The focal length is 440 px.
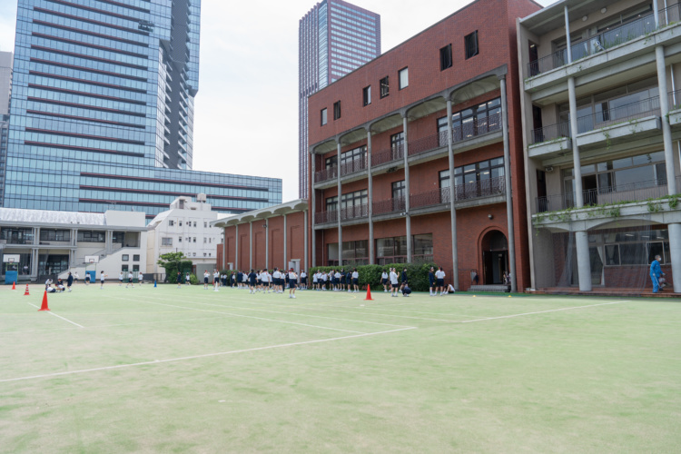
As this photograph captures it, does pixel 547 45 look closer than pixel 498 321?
No

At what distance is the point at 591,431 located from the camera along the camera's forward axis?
143 inches

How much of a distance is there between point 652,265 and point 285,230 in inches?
1291

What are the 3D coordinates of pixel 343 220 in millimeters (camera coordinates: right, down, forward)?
(273, -585, 37625)

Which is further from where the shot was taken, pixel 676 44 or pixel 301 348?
pixel 676 44

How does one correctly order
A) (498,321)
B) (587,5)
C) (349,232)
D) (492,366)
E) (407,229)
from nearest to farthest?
(492,366) → (498,321) → (587,5) → (407,229) → (349,232)

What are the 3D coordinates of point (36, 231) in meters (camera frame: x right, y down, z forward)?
(-46.71, 0.77, 67.31)

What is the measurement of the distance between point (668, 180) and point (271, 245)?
3673 centimetres

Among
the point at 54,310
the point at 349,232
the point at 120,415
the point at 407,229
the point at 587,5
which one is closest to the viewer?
the point at 120,415

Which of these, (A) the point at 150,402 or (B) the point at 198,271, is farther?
(B) the point at 198,271

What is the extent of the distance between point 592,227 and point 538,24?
41.8 feet

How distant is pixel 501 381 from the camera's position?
5312mm

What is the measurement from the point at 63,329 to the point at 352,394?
947 centimetres

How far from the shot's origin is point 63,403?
464 cm

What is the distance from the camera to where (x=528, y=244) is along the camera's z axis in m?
25.7

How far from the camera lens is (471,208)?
2844 cm

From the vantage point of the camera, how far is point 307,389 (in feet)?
16.6

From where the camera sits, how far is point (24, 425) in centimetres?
398

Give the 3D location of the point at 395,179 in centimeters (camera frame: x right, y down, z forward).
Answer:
(437, -379, 3481)

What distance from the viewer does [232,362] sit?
22.0ft

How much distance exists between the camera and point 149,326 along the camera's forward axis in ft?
38.0

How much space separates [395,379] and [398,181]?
98.0 ft

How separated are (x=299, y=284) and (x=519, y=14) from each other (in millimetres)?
26841
